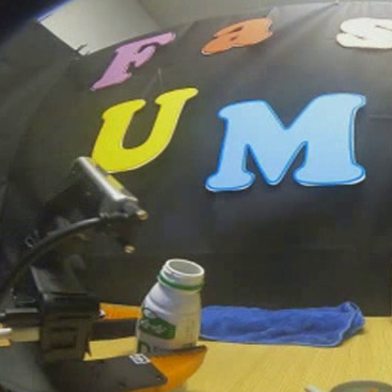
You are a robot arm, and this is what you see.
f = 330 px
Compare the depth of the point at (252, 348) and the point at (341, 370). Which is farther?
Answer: point at (252, 348)
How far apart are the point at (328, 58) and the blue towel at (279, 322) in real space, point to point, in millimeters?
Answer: 766
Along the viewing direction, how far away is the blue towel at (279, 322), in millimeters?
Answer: 552
